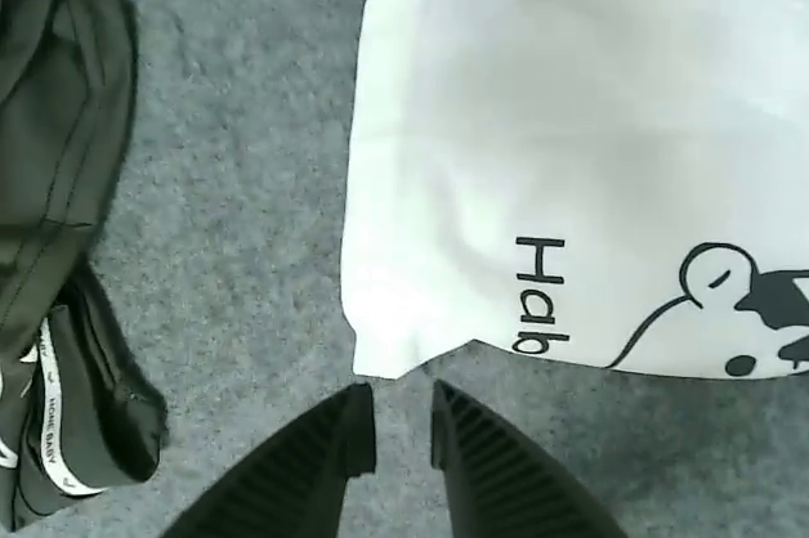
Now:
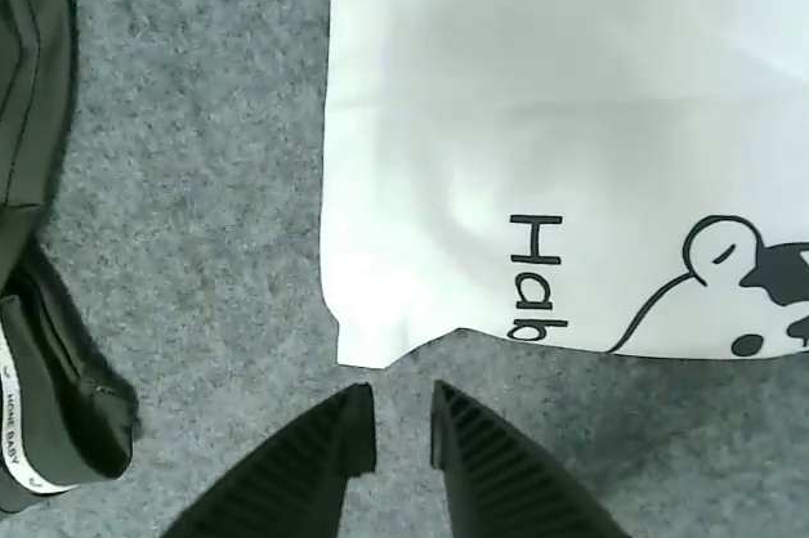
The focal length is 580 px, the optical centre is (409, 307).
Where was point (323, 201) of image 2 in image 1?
[345, 225]
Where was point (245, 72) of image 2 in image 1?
[280, 111]
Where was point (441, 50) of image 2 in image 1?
[453, 92]
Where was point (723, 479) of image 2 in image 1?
[730, 503]
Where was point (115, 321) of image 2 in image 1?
[151, 333]
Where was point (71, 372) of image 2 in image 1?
[108, 380]
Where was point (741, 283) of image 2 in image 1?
[736, 307]
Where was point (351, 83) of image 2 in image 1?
[373, 119]
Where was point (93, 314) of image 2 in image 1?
[132, 327]
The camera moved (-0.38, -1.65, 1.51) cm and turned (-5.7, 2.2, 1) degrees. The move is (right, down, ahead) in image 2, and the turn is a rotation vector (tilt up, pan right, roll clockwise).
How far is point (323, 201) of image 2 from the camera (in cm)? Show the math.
Match in image 1: (345, 225)
Lens distortion: small
With the camera's turn undone = (345, 225) rotated by (5.7, -2.2, -1) degrees = (319, 166)
Shift in y = 166 − 201 = -35 px
Pixels from centre = 166 − 307 = -141 px
Depth = (focal length × move down − pixels from centre × move ahead) / shift = (580 × (-1.65) − (-141) × 1.51) / (-35) = (-957 − (-212.91)) / (-35) = -744.09 / (-35) = 21.3 cm
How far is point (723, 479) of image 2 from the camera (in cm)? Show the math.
Match in image 1: (730, 503)
Lens distortion: small
With the camera's turn undone = (730, 503) rotated by (5.7, -2.2, -1) degrees = (696, 432)
Shift in y = 432 − 479 = -47 px
Pixels from centre = 432 − 307 = 125 px
Depth = (focal length × move down − pixels from centre × move ahead) / shift = (580 × (-1.65) − 125 × 1.51) / (-47) = (-957 − 188.75) / (-47) = -1145.75 / (-47) = 24.4 cm
